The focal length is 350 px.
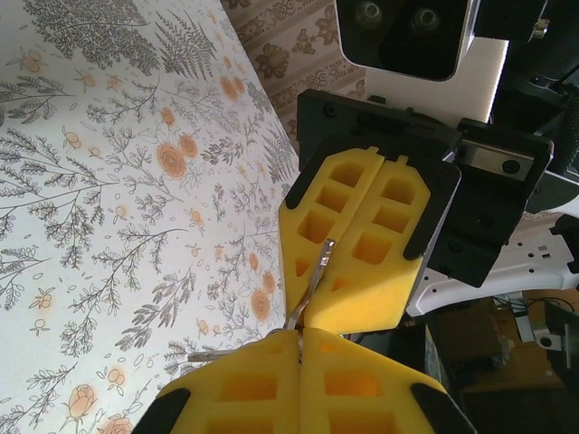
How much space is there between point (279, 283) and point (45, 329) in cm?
30.5

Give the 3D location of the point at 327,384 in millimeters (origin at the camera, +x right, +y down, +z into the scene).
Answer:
(7, 33, 70)

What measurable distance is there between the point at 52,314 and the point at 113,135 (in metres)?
0.166

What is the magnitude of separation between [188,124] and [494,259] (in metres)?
0.373

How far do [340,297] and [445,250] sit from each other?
0.076 meters

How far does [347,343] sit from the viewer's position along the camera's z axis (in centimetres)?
8.1

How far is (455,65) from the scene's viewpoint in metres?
0.112

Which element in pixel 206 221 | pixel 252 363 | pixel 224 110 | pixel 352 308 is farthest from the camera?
pixel 224 110

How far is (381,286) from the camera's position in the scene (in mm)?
104

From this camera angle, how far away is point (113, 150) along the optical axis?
315 mm

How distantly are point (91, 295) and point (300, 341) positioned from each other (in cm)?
23.1

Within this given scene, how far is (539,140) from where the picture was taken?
129 mm

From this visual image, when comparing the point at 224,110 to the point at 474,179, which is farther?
the point at 224,110

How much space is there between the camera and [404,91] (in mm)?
146

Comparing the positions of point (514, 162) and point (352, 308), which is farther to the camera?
point (514, 162)

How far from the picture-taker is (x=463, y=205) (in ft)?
0.476

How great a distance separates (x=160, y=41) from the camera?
1.398 feet

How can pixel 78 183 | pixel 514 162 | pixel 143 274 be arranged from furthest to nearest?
pixel 143 274 → pixel 78 183 → pixel 514 162

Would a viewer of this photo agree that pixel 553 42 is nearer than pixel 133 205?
Yes

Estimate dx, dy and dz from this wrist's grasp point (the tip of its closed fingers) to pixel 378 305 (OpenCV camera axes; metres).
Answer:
(0.025, -0.007, 0.015)

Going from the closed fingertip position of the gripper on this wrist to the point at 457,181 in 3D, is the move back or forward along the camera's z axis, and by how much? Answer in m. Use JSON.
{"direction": "forward", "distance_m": 0.022}

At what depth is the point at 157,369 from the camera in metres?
0.286

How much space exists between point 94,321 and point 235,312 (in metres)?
0.164

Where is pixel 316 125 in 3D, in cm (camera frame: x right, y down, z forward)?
(1.1, -4.1, 15.8)

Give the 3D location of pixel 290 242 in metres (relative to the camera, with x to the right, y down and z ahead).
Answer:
(-0.001, 0.008, 0.116)

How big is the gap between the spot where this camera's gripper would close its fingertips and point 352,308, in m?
0.021

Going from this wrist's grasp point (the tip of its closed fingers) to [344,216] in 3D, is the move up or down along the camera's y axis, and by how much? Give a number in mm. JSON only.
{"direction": "up", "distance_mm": 35}
